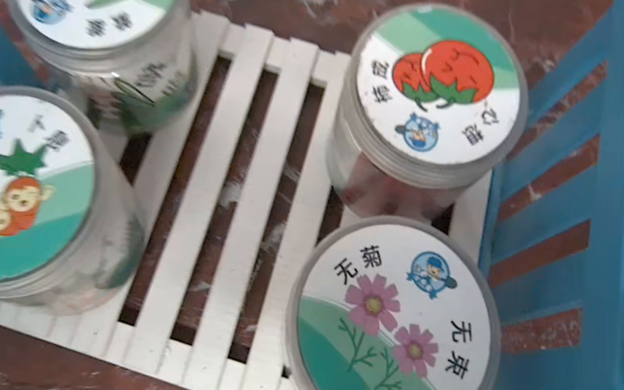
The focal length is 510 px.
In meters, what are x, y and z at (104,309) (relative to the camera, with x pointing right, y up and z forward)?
(-0.115, -0.058, 0.277)

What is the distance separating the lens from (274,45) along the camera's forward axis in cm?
33.9

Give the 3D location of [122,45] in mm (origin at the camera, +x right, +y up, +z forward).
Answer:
(-88, 64, 232)

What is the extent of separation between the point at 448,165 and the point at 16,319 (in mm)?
237

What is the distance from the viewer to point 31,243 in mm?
201

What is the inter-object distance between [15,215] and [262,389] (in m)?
0.148

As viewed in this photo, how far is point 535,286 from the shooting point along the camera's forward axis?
0.245m

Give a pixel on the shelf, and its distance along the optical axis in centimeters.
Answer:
(620, 201), 18.8 centimeters

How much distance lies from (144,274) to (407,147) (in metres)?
0.170

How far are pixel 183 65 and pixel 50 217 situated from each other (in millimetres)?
111

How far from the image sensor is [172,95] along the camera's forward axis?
0.288 m

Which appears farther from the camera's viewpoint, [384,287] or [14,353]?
[14,353]

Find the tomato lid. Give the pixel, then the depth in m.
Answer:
(435, 93), 0.238 m

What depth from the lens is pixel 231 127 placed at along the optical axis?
31.6 centimetres

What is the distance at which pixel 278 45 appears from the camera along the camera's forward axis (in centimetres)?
33.9

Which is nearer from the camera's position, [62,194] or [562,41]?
[62,194]

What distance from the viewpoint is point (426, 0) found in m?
0.383

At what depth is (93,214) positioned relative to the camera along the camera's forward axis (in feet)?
0.680

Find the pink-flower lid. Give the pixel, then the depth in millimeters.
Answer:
(393, 331), 205 millimeters

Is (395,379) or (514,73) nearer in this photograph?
(395,379)
